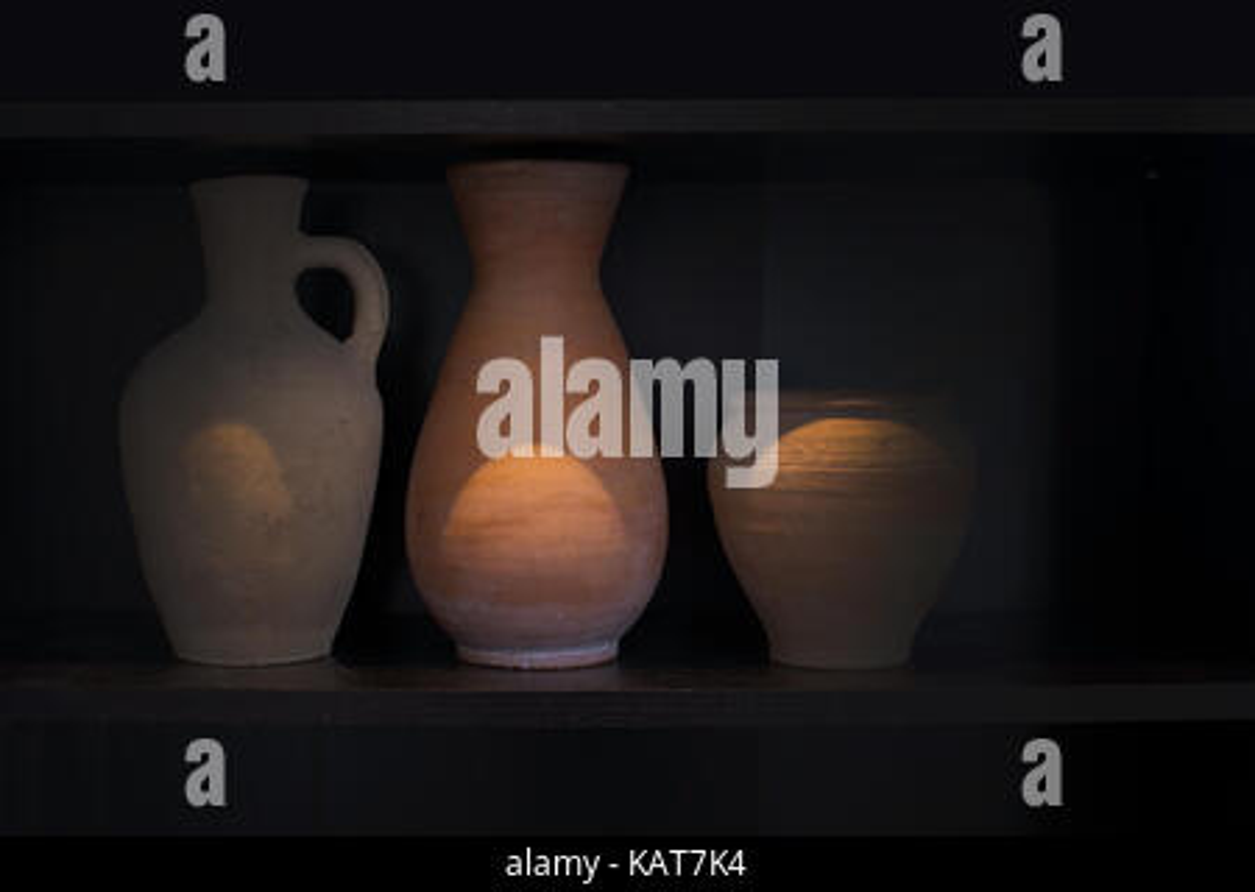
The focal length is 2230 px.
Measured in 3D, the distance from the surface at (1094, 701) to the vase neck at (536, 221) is 1.4 feet.
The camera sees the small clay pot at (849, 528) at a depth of 4.3 feet.
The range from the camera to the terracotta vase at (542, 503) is 4.3 feet.
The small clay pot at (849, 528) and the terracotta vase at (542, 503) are 0.6 feet apart.
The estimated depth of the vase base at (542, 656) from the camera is 4.4 feet.
